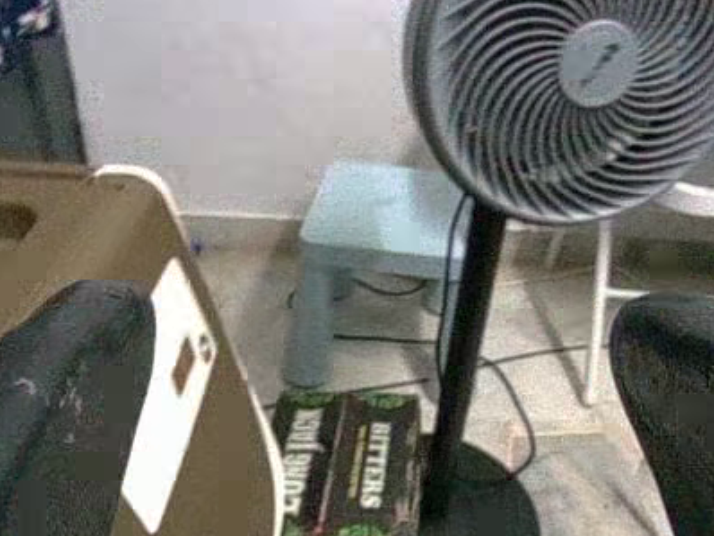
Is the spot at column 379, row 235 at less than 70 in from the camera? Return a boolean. true
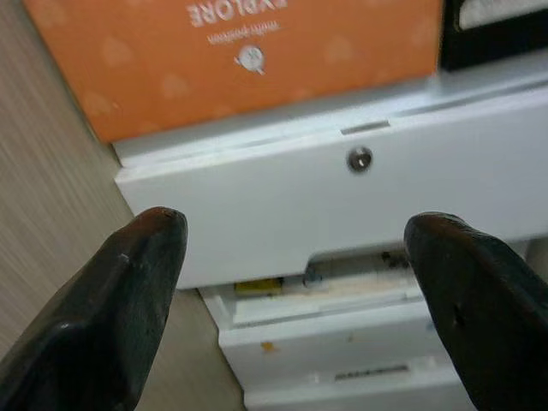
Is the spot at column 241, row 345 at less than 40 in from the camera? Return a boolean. true
